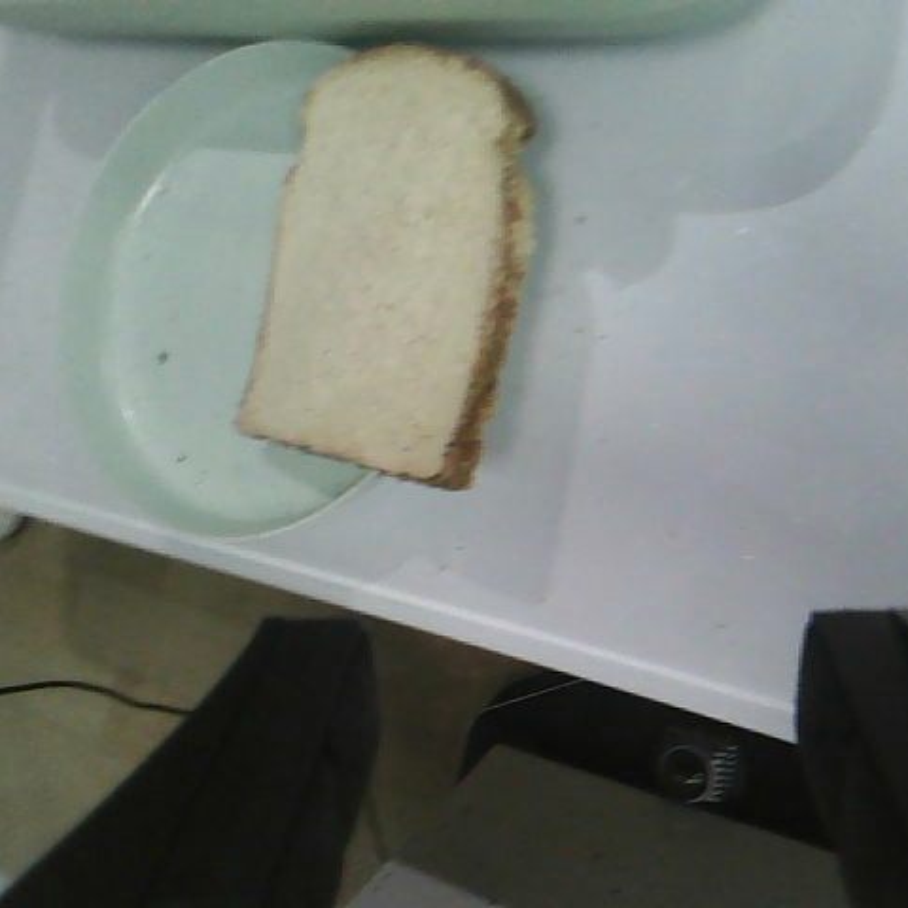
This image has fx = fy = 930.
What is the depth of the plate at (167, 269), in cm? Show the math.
Real size ≈ 18.1 cm
Edge pixels: (200, 66), (219, 534)
Size in the image = √((219 − 200)² + (534 − 66)²) = 468 px
Depth = focal length × real size ÷ size in the image = 930 × 18.1 ÷ 468 = 36.0 cm
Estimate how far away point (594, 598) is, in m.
0.288
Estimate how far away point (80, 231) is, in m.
0.378
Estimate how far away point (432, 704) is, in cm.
112.4
